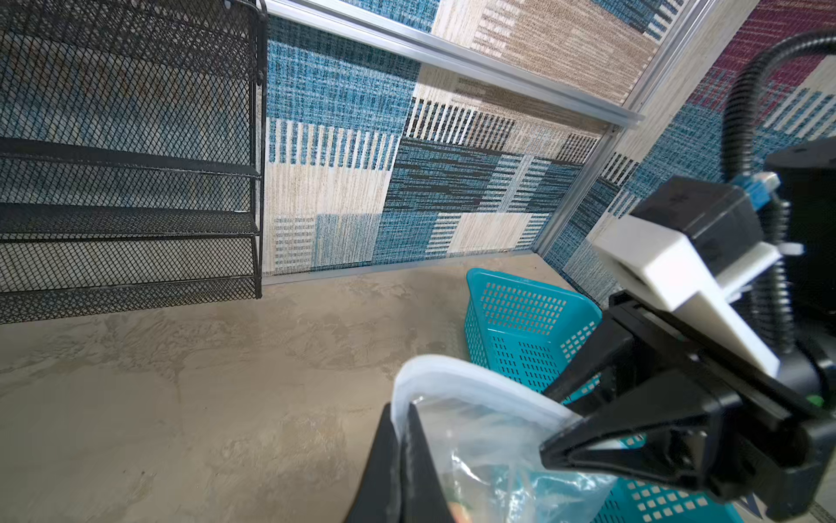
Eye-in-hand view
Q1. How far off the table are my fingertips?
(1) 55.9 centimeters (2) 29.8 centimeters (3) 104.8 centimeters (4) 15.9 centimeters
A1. (2) 29.8 centimeters

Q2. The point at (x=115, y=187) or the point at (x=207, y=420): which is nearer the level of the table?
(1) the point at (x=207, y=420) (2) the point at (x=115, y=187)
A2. (1) the point at (x=207, y=420)

